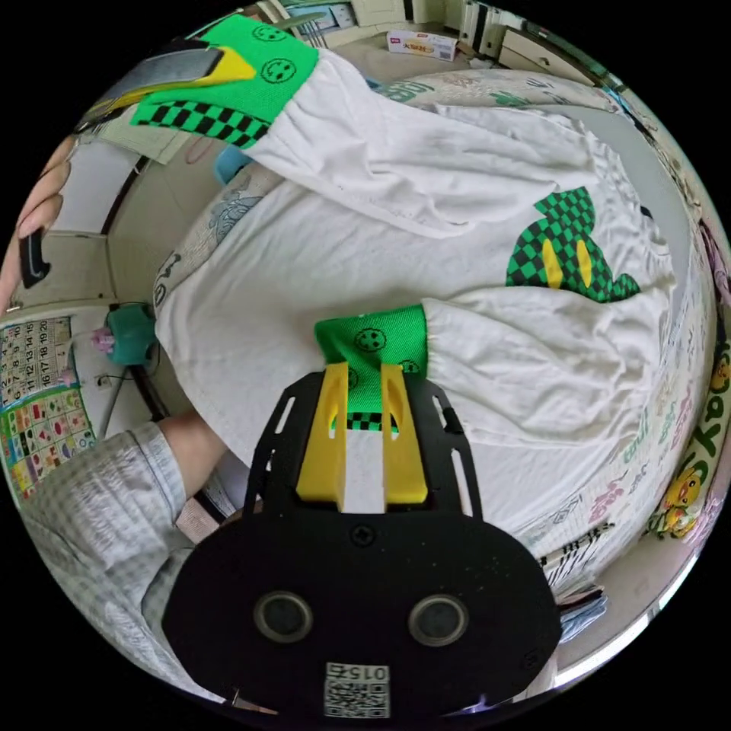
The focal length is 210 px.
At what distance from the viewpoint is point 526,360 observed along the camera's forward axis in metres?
0.215

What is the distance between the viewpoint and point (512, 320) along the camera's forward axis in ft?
0.698

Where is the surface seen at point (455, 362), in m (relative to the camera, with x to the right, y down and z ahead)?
(0.091, -0.009, 0.216)

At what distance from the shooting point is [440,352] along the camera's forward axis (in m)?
0.210

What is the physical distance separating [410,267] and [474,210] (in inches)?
4.47

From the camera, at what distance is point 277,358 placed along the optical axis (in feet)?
0.827

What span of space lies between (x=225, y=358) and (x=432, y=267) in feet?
0.949

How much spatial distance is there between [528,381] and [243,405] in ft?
1.239

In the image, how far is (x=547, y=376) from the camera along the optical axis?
21.7cm

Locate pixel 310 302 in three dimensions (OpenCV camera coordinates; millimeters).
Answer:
(-69, -80, 237)

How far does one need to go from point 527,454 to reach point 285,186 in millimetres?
503

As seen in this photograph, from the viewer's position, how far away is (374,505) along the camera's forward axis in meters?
0.283

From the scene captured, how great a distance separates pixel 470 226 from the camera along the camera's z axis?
7.85 inches

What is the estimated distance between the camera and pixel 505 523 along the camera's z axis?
285 millimetres

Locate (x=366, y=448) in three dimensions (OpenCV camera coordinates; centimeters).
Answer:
(-0.4, 9.8, 26.4)

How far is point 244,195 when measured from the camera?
21.2 cm

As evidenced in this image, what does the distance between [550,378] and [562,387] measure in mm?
28

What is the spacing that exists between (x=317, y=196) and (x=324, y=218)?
3.7 cm
